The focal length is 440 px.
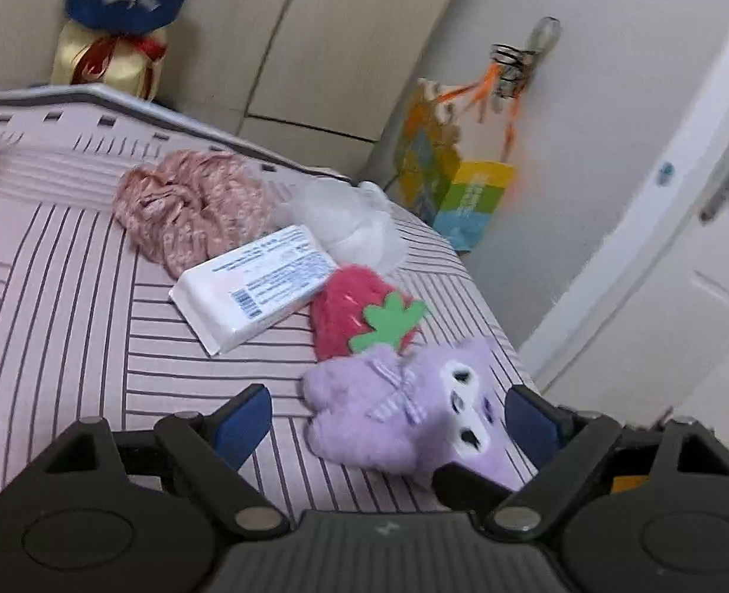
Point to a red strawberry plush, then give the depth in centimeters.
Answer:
(357,314), 22.5 centimeters

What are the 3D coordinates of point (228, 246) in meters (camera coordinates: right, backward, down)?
(-0.074, -0.230, -0.027)

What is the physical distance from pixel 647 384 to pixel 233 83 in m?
1.187

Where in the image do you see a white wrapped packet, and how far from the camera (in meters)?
(257, 284), 0.216 meters

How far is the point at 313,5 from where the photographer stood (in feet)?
2.471

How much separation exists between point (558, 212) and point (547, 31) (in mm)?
351

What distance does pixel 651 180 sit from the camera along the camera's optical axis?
0.479m

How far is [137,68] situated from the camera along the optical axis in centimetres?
54.1

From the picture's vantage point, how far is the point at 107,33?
0.480 meters

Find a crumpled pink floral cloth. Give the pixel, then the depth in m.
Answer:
(192, 207), 0.226 m

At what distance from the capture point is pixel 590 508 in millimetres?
58

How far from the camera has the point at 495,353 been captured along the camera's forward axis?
31.3 centimetres

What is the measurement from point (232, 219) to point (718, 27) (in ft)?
2.081

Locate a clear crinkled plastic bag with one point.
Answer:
(357, 219)

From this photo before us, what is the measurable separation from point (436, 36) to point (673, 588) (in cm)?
110.9

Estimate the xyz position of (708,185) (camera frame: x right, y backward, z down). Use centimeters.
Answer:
(52.2, -50.6, -16.8)

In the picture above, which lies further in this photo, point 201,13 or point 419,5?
point 419,5

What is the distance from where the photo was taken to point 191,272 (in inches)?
7.91

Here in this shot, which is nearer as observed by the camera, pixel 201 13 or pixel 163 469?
pixel 163 469

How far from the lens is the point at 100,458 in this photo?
7.1cm

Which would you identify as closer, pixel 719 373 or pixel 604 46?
pixel 604 46
